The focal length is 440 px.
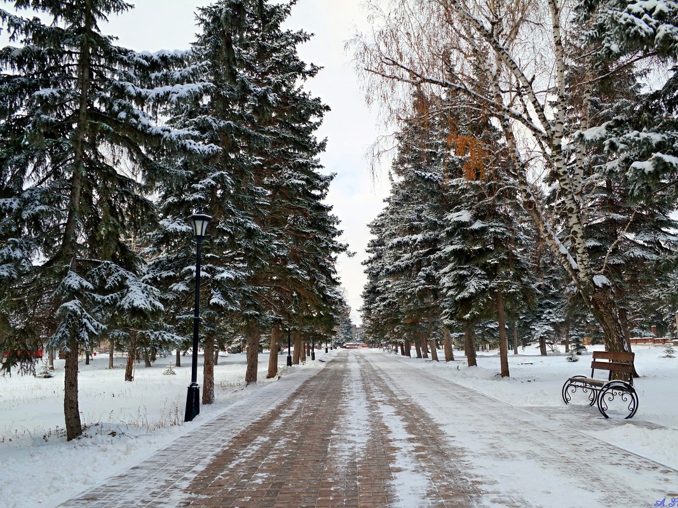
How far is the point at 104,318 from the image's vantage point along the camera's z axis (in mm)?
9271

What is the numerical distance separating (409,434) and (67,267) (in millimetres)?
7395

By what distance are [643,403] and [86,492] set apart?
1216 centimetres

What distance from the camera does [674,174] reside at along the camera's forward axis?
8363 mm

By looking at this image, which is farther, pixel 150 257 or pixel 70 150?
pixel 150 257

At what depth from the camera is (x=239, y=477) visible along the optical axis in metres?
5.62

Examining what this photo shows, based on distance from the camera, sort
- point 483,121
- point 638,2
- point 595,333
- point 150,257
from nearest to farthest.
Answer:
point 638,2, point 483,121, point 150,257, point 595,333

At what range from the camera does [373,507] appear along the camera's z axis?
4.48 metres

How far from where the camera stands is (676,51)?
7640 mm

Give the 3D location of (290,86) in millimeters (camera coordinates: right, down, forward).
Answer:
(-1923, -6723, 17640)

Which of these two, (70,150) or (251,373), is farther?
(251,373)

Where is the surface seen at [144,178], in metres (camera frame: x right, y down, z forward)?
(-4.56, -1.78, 10.43)

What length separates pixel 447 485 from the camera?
5.10 meters

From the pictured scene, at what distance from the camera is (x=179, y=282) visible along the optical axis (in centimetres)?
1358

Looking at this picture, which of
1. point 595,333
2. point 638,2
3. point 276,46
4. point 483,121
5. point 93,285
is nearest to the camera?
point 638,2

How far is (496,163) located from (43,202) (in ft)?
40.0

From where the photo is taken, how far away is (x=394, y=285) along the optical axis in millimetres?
31608

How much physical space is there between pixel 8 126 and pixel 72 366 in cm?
495

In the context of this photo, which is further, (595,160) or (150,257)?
(150,257)

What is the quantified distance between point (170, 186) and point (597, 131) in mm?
9758

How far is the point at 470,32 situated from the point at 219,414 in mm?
11179

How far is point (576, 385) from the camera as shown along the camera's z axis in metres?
10.9

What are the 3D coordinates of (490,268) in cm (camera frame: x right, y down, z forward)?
(663, 63, 1913)
